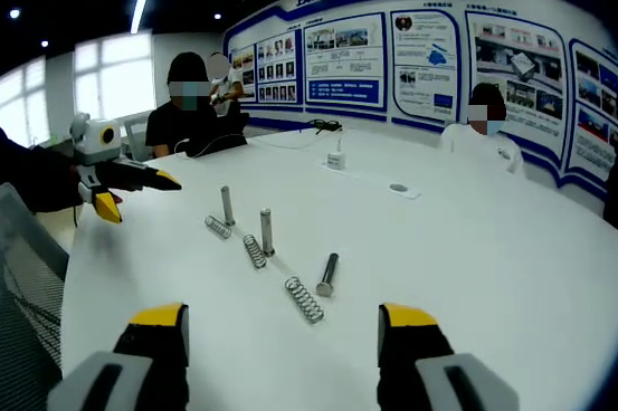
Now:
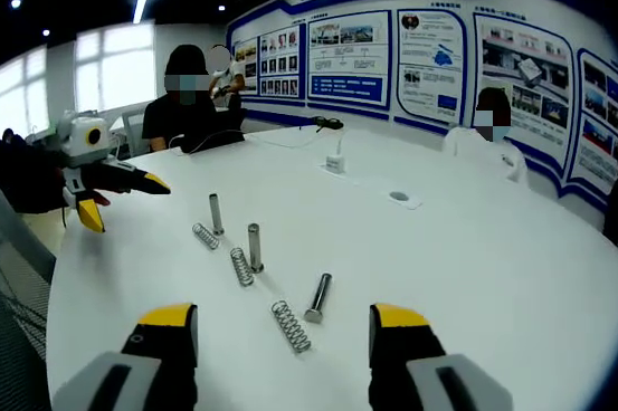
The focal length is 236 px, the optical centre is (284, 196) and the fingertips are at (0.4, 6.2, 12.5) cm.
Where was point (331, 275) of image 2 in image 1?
[338, 255]
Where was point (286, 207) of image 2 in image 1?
[292, 199]
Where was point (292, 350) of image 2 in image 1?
[305, 321]
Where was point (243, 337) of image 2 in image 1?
[258, 313]
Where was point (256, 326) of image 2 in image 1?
[269, 303]
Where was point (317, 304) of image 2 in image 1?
[326, 279]
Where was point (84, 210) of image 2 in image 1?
[101, 202]
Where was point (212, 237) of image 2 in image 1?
[225, 227]
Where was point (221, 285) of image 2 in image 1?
[235, 269]
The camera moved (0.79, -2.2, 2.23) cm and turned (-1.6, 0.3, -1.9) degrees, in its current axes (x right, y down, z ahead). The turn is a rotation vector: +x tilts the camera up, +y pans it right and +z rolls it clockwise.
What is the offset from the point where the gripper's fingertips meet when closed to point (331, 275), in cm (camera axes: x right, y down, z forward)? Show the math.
Same point in image 1: (338, 255)
Lens distortion: too large to triangulate
Estimated depth ≈ 23.6 cm
Right of the camera ≈ 5.0 cm
Down from the camera ≈ 8.4 cm
From the fingertips = (right, down, depth) − fingertips = (5.0, 8.4, 23.6) − (0.4, 6.2, 12.5) = (4.6, 2.2, 11.1) cm
Would the fingertips close on that exact spot? no
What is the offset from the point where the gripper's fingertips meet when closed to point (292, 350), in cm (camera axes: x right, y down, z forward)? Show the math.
Same point in image 1: (305, 321)
Lens distortion: too large to triangulate
Estimated depth ≈ 16.6 cm
Right of the camera ≈ 0.6 cm
Down from the camera ≈ 12.8 cm
From the fingertips = (right, down, depth) − fingertips = (0.6, 12.8, 16.6) − (0.4, 6.2, 12.5) = (0.2, 6.6, 4.1) cm
Would the fingertips close on that exact spot? no
